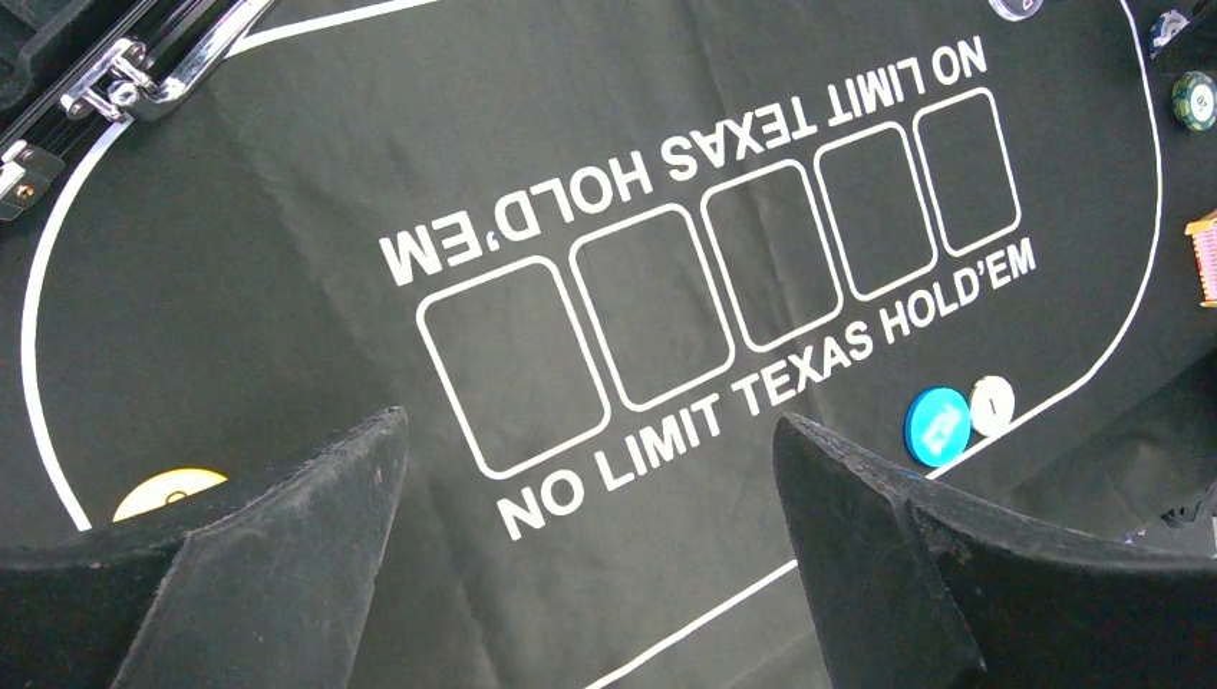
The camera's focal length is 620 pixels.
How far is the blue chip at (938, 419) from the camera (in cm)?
39.5
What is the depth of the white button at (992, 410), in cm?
41.0
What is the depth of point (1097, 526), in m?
0.445
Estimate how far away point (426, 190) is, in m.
0.282
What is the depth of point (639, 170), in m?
0.316
